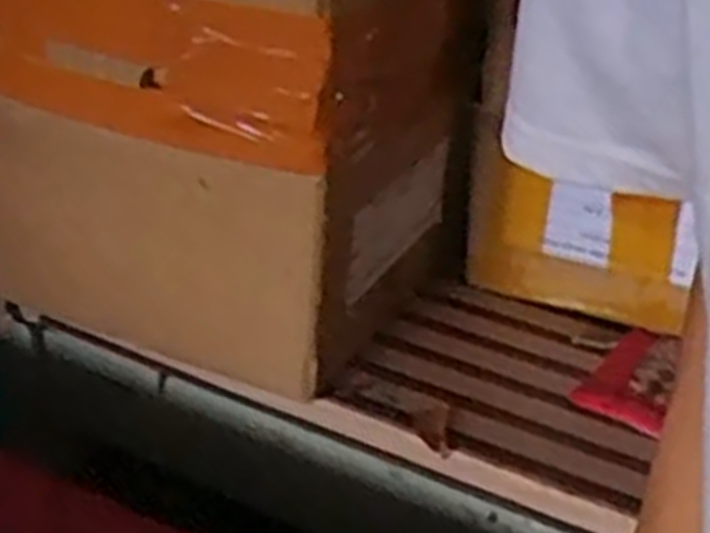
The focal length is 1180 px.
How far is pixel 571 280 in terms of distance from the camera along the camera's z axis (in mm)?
927

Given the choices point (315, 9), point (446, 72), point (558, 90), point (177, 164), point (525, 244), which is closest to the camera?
point (558, 90)

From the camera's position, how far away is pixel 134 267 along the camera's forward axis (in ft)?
2.642

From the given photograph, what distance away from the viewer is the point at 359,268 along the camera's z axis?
81.8cm

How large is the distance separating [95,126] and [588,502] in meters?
0.393

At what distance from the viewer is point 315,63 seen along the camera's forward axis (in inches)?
27.15

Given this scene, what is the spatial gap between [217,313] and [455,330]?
0.684ft

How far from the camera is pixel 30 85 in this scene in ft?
2.543

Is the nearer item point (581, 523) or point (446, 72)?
point (581, 523)

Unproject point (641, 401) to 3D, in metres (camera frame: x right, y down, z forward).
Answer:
(0.200, 0.094, 0.835)

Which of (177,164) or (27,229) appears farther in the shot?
(27,229)

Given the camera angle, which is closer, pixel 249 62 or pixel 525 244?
pixel 249 62

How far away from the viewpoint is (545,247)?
3.054 feet

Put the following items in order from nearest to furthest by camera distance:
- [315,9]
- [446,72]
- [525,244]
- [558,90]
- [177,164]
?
[558,90], [315,9], [177,164], [446,72], [525,244]

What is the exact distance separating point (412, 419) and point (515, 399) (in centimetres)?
8.5

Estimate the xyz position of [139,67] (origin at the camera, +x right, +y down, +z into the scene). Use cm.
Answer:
(-13.3, -12.4, 72.0)

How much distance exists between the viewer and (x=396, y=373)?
85.6cm

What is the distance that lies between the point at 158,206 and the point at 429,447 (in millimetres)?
241

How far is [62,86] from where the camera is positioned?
0.765 meters

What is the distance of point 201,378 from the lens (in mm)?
842

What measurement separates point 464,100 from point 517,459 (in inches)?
11.14

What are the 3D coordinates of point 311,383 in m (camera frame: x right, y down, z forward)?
(-0.029, 0.079, 0.799)

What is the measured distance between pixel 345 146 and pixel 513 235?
0.795 feet
